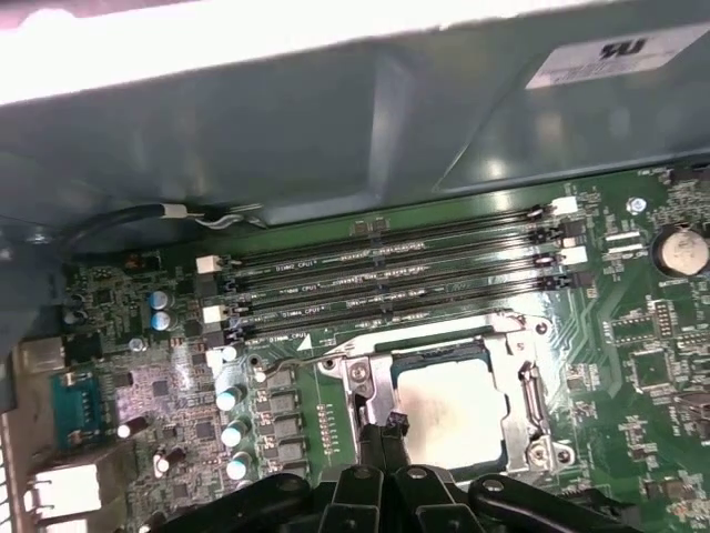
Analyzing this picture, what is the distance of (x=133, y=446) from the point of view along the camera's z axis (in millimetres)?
193

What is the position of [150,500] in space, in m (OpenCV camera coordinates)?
(-0.090, 0.101, 0.192)

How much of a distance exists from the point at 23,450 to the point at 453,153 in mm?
189

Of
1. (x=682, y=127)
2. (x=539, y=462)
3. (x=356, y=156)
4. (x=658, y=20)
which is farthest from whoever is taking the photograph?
(x=539, y=462)

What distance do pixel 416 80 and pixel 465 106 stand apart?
0.073ft

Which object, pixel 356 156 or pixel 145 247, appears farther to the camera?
pixel 145 247

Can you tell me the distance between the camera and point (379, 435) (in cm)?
14.5

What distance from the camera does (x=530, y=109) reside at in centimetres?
10.9

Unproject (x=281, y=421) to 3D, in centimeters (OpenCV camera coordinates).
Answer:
(-3.1, 6.3, 18.7)

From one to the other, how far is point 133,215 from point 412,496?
0.12m

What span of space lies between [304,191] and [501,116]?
3.01 inches

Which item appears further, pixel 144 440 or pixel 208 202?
pixel 144 440

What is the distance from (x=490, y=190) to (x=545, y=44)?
0.12m

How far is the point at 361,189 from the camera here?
0.17 m

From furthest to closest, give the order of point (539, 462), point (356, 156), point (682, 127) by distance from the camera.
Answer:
point (539, 462) > point (682, 127) > point (356, 156)

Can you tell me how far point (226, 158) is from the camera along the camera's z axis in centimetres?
11.0

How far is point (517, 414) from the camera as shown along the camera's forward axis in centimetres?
18.6

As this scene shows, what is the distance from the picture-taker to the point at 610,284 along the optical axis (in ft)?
0.64

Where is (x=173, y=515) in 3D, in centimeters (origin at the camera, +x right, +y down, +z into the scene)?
(-7.9, 10.7, 19.1)

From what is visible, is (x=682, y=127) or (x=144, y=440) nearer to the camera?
(x=682, y=127)

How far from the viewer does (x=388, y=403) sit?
187 mm

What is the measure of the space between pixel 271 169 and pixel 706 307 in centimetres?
20.0

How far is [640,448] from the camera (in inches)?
7.53
